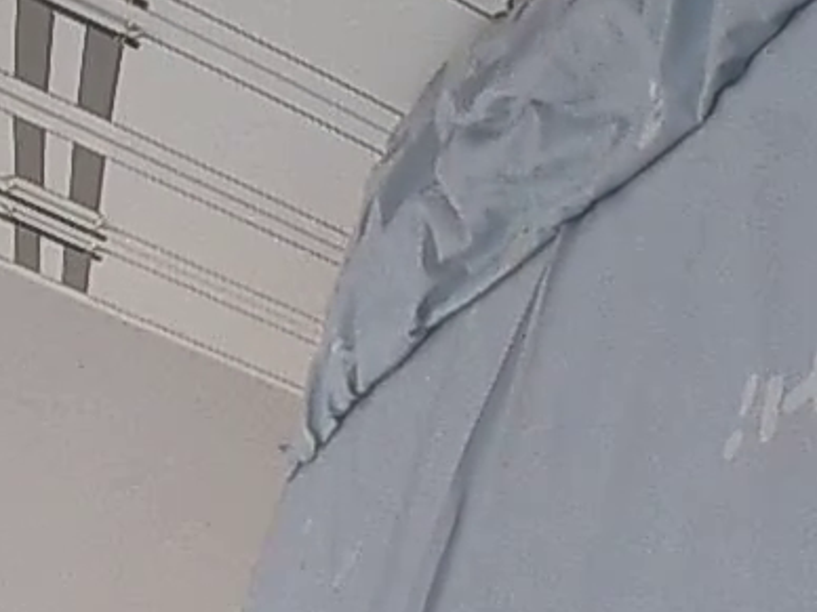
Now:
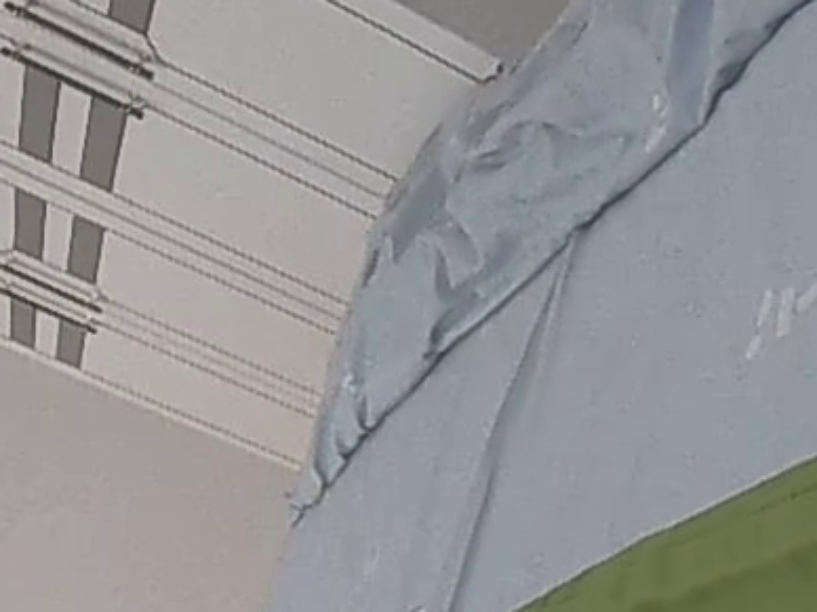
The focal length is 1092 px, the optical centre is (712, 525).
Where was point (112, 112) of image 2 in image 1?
[108, 41]
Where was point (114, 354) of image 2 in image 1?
[119, 280]
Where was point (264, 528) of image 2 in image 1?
[275, 455]
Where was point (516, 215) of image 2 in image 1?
[505, 195]
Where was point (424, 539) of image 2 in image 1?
[398, 552]
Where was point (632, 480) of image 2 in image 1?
[597, 570]
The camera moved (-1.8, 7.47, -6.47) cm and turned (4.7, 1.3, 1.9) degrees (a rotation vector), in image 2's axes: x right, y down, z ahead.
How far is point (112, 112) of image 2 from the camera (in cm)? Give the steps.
Same point in image 1: (108, 41)
Lens distortion: too large to triangulate
Estimated depth ≈ 154.4 cm
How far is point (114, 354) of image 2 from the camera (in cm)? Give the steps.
Same point in image 1: (119, 280)
Lens distortion: too large to triangulate
Estimated depth ≈ 226.9 cm
